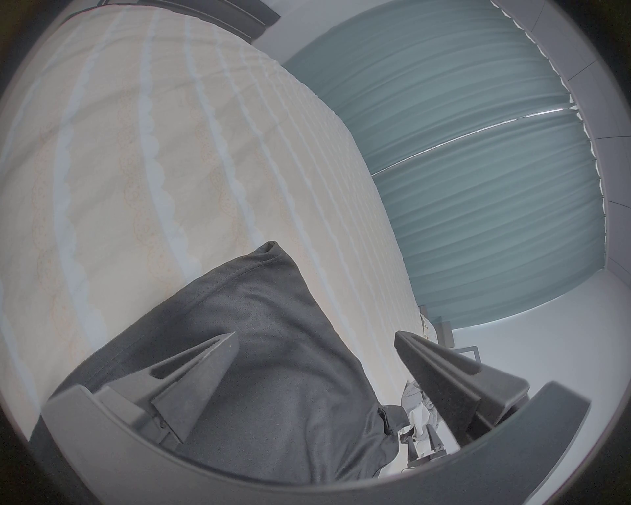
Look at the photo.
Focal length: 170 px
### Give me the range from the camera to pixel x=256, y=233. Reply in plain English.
Measured from the camera, pixel x=256, y=233 is 17.0 cm away.

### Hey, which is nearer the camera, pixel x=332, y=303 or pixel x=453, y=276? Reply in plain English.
Comparing pixel x=332, y=303 and pixel x=453, y=276, the smaller distance from the camera belongs to pixel x=332, y=303.

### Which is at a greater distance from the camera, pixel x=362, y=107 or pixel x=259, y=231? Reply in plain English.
Comparing pixel x=259, y=231 and pixel x=362, y=107, the more distant object is pixel x=362, y=107.

